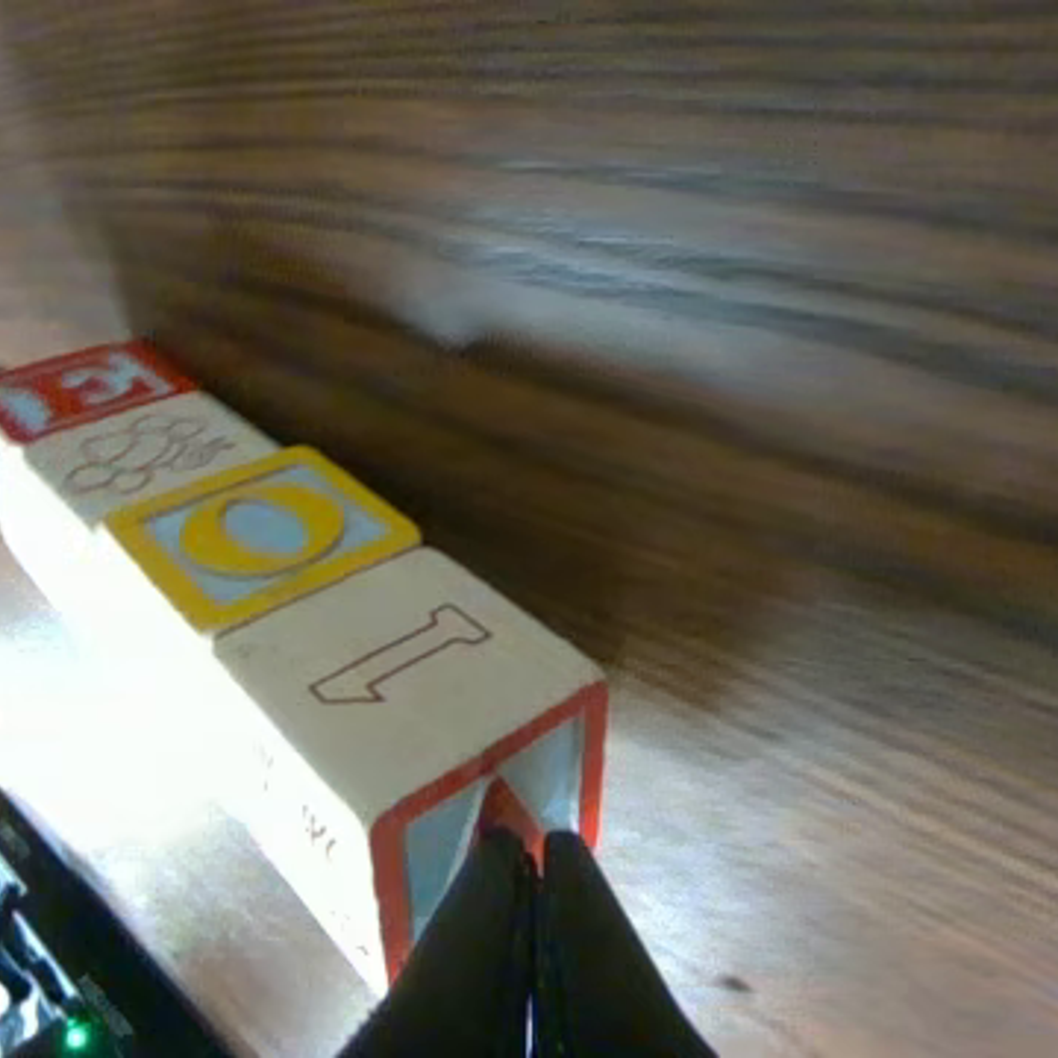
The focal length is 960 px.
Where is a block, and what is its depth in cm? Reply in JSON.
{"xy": [424, 733], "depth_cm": 8.9}
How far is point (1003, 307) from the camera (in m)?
0.068
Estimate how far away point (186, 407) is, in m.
0.147
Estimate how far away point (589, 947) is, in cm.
6.8
